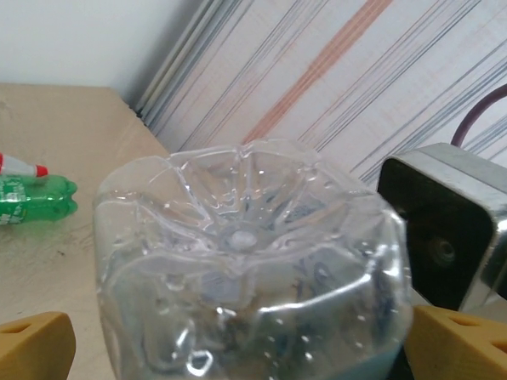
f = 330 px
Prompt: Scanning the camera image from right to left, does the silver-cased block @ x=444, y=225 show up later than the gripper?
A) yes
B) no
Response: B

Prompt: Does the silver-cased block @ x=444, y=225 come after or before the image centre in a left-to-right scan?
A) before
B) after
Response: B

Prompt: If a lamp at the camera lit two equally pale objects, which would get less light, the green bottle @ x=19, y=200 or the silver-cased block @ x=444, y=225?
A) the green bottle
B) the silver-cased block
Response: A

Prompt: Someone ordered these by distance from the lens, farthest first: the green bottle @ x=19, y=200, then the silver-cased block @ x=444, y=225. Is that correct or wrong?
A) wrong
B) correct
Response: B

